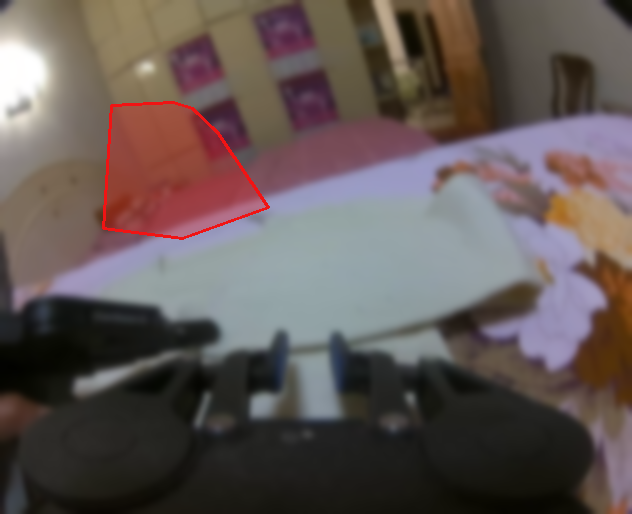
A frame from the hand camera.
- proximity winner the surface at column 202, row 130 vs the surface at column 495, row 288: surface at column 495, row 288
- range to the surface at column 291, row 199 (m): 0.35
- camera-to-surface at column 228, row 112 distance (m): 2.05
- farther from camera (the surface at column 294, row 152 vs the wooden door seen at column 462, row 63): wooden door seen at column 462, row 63
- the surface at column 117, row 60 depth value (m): 1.55
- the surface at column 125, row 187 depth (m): 1.82
